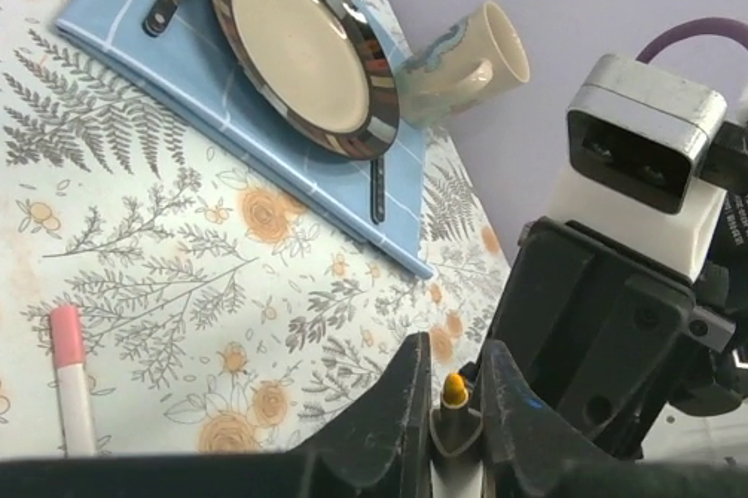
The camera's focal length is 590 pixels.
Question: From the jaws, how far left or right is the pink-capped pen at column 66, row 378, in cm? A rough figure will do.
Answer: 19cm left

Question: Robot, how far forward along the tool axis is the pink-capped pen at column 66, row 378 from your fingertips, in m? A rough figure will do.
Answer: 0.06m

